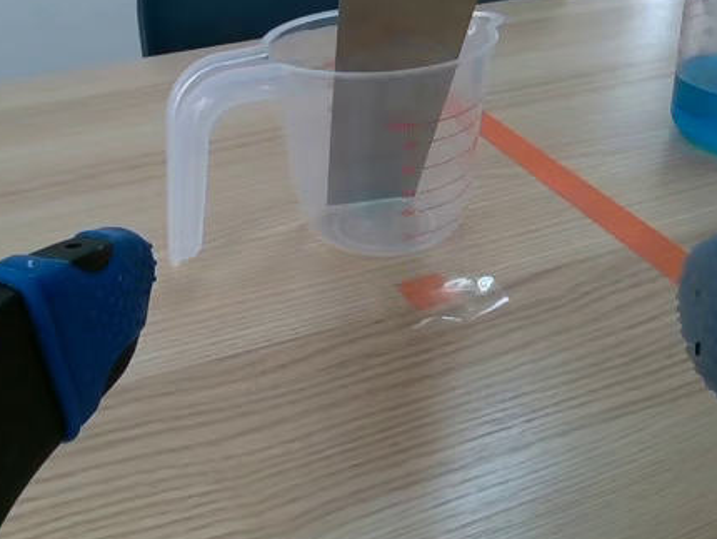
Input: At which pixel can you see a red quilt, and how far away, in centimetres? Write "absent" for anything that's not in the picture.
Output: absent
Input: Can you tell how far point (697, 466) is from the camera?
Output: Around 19.0 cm.
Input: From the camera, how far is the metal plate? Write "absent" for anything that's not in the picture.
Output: Around 22.1 cm.
